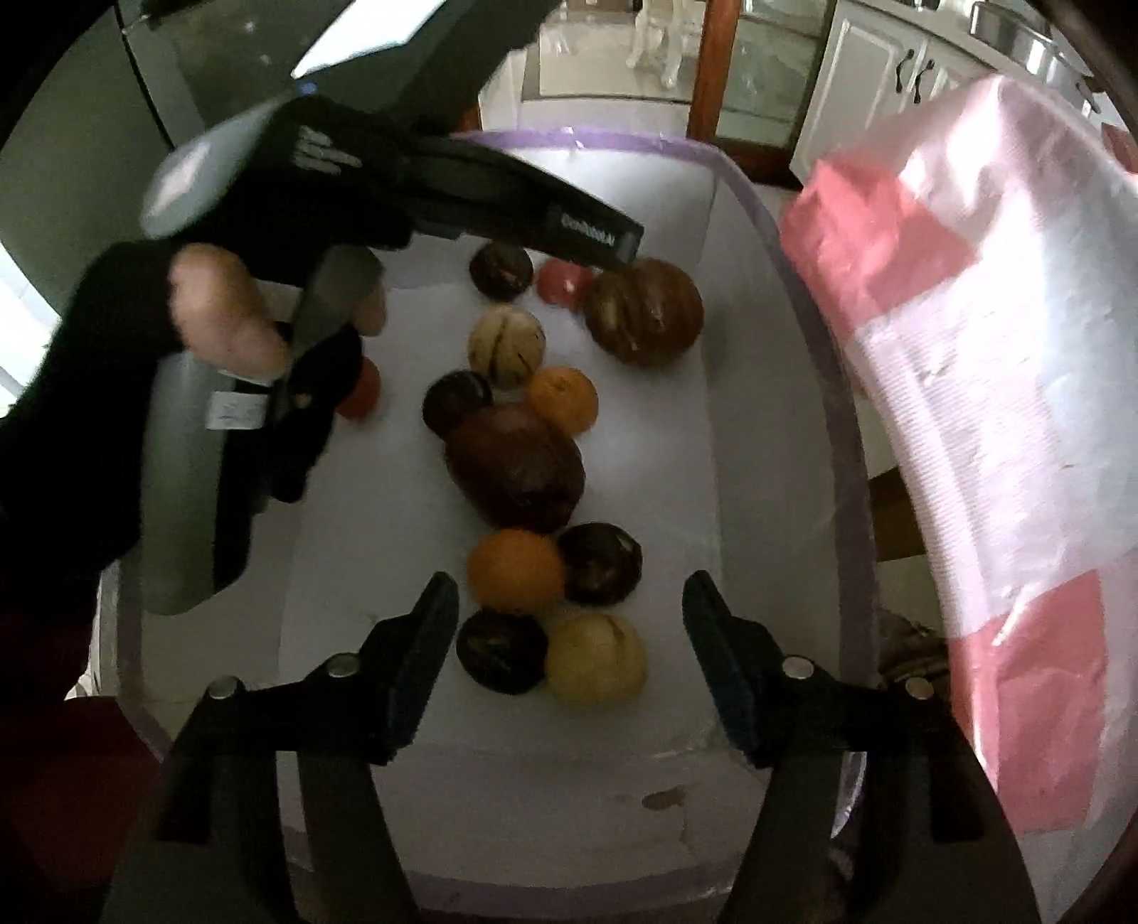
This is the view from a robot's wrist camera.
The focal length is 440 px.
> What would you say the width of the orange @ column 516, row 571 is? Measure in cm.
Probably around 4.4 centimetres.
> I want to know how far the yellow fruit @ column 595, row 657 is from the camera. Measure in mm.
Maybe 169 millimetres.
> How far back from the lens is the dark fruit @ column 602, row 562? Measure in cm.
The dark fruit @ column 602, row 562 sits about 19.6 centimetres away.
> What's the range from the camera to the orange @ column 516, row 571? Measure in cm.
Somewhere near 18.1 centimetres.
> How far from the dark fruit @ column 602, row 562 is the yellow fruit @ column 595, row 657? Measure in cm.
Around 4.4 centimetres, point to point.
